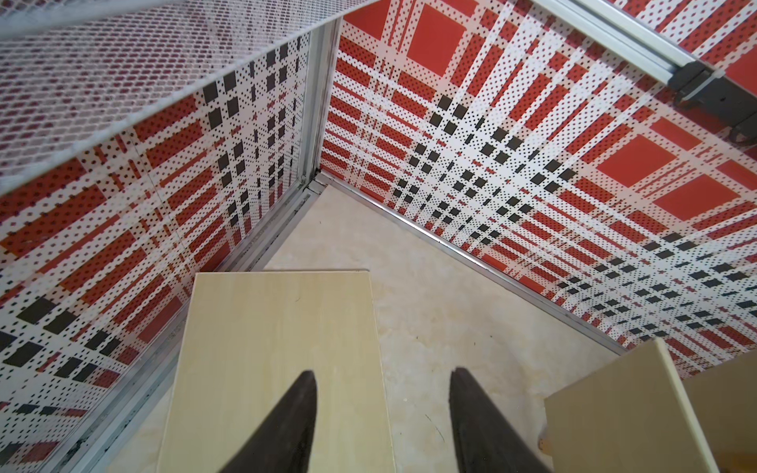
Left of the end effector or right of it, where's the pale board at <274, 324>? Tell me briefly.
Answer: For the pale board at <274, 324>, it's left.
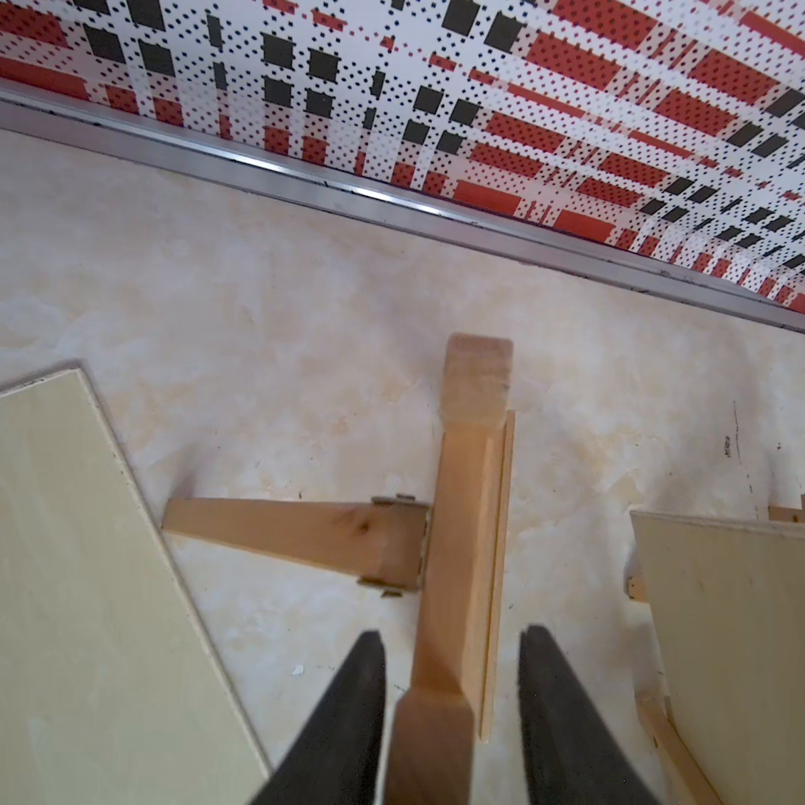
Left of the end effector or right of it, where's the pale board at <11, 666>? Tell me briefly.
Answer: For the pale board at <11, 666>, it's left.
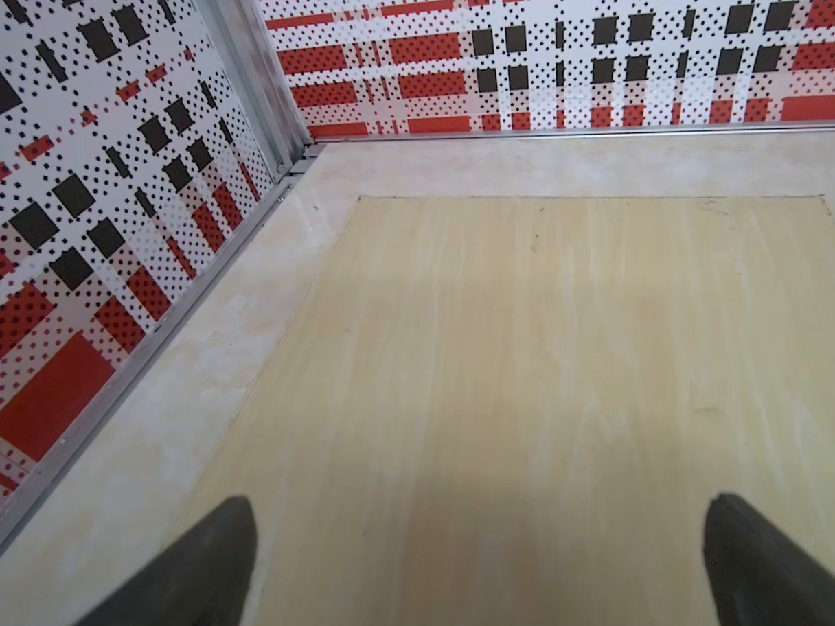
Left of the end effector or right of it, where's the pale wooden board at <542, 368>? Tell me briefly.
Answer: For the pale wooden board at <542, 368>, it's right.
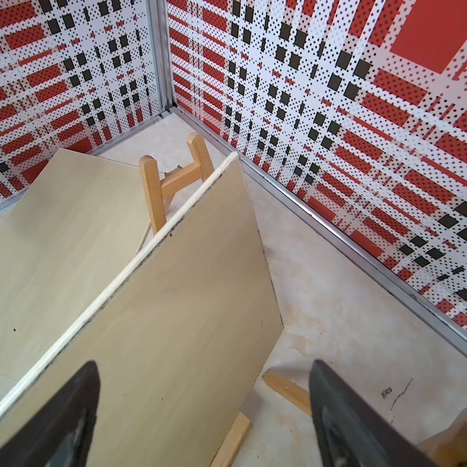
Left of the end effector or right of it, where's the small wooden easel at <160, 188>? Tell me briefly.
Answer: For the small wooden easel at <160, 188>, it's left.
